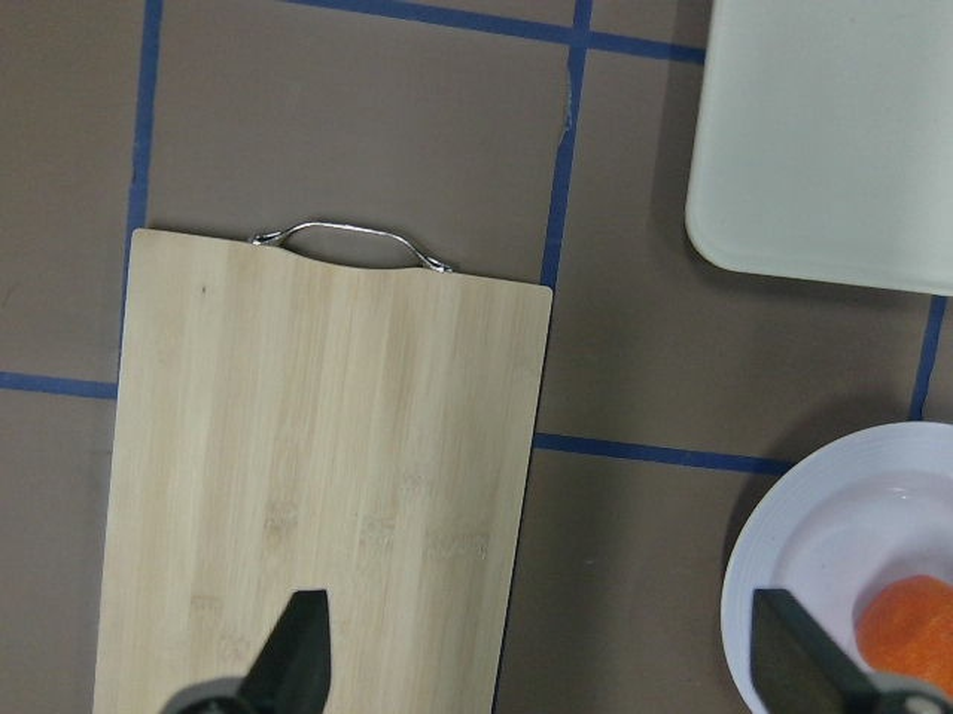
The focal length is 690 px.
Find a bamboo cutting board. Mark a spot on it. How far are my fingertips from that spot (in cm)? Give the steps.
Where the fingertips would meet: pixel (533, 606), depth ≈ 16.0 cm
Bamboo cutting board: pixel (325, 420), depth ≈ 40.1 cm
Ahead = object depth - fingertip depth = 40.1 - 16.0 = 24.1 cm
Right of the fingertips ≈ -10.4 cm
Down from the fingertips ≈ -2.1 cm
Total distance = √(ahead² + right² + down²) = √(24.1² + (-10.4)² + (-2.1)²) = 26.3 cm
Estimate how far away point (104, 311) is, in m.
0.40
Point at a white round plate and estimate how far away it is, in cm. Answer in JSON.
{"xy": [858, 519], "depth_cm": 42.4}
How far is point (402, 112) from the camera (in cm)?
39.4
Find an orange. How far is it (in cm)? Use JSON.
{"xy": [904, 628], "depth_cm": 40.7}
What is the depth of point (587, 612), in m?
0.43
